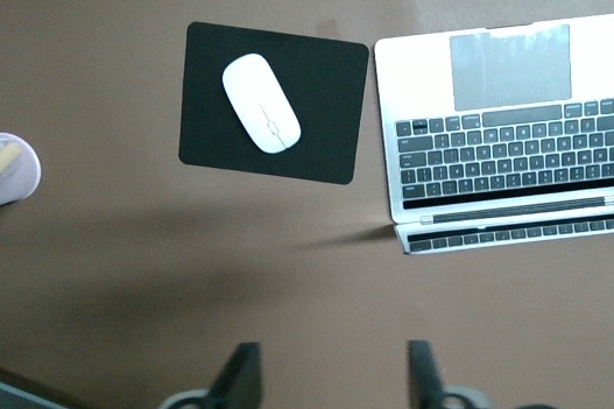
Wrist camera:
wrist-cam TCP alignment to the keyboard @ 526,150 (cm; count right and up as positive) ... +19.9, +8.0
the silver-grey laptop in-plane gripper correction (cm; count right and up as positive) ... +18.3, +10.9
